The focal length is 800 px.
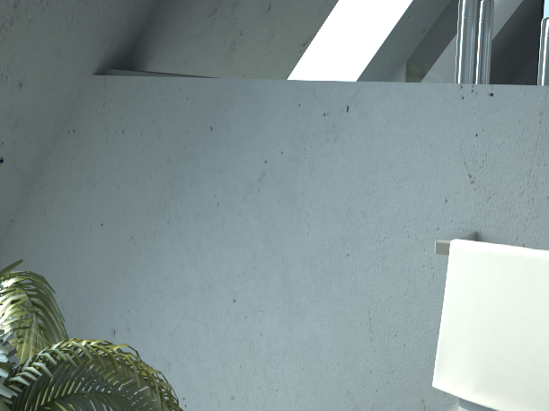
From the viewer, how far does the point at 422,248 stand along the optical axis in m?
2.05

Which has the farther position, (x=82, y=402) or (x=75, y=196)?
(x=75, y=196)

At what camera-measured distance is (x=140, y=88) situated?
2509mm

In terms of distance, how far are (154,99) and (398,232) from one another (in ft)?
2.94

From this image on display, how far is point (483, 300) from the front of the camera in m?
1.76

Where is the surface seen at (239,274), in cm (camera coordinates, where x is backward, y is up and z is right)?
(-238, -20, -10)

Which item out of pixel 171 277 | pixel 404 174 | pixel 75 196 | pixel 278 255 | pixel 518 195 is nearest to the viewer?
pixel 518 195

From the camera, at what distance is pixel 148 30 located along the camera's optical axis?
2622 millimetres

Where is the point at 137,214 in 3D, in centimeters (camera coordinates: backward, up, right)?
(-258, -3, -44)

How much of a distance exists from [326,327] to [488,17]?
0.94 metres

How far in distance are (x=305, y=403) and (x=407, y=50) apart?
104 cm

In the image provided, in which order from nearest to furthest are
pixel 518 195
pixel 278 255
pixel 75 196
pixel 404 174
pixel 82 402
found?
pixel 82 402 → pixel 518 195 → pixel 404 174 → pixel 278 255 → pixel 75 196

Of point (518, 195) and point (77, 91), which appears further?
point (77, 91)

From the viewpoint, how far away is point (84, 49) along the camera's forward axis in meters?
2.50

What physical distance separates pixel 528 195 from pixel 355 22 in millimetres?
701

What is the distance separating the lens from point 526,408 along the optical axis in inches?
68.3

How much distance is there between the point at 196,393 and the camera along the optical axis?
252 cm

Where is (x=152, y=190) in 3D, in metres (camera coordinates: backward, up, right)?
(-2.53, 0.05, -0.38)

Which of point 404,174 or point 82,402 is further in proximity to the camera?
point 404,174

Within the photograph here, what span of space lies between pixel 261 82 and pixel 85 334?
112cm

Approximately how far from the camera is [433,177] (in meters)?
2.01

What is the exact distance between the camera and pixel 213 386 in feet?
8.15

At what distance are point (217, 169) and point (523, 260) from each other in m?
1.01
